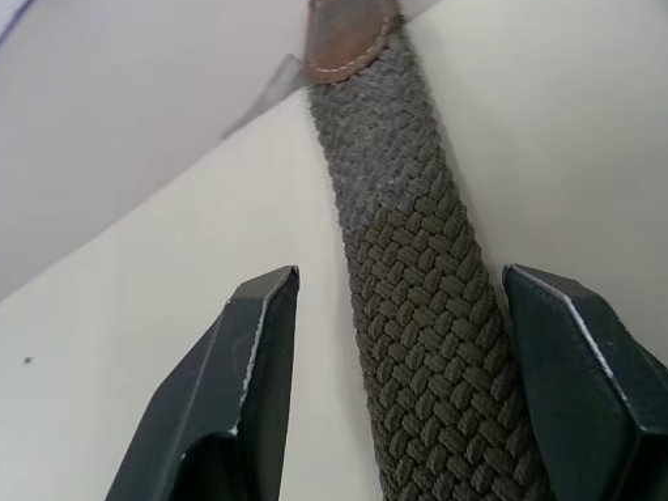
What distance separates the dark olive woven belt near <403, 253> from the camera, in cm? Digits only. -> 10.0
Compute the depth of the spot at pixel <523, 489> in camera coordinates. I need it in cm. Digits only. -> 7.5
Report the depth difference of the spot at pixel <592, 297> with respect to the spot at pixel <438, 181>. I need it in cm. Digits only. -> -3.2
